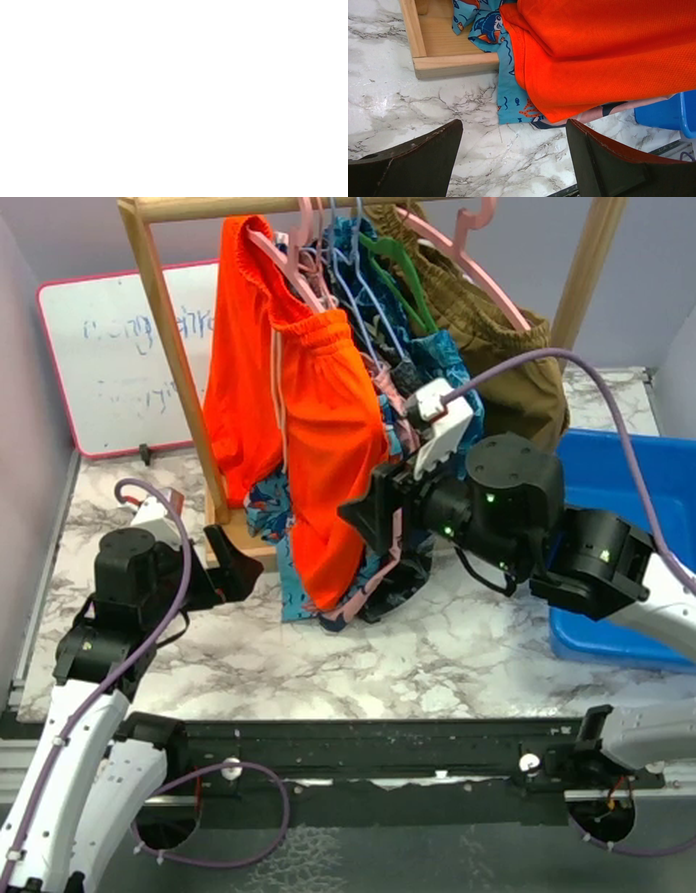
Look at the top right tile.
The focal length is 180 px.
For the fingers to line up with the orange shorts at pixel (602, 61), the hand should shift 4 in to the right.
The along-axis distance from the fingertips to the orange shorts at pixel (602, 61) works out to 4 in.
